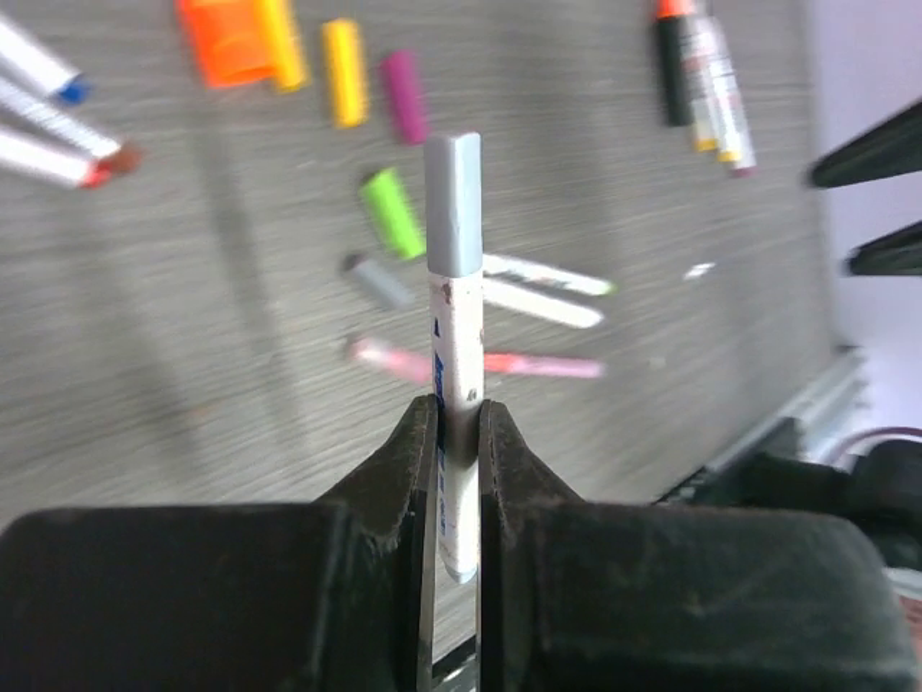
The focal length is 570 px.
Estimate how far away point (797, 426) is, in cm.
55.5
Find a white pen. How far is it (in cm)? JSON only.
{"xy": [453, 157], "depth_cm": 11.6}
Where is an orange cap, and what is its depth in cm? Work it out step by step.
Location: (222, 28)
Opposite edges: (193, 48), (257, 27)
Apparent span = sqrt((257 - 193)^2 + (48 - 27)^2) = 67 px
Actual span ≈ 2.6 cm
Depth = focal length * actual span / apparent span = 570 * 2.6 / 67 = 22.1 cm
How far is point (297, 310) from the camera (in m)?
0.240
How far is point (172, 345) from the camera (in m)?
0.210
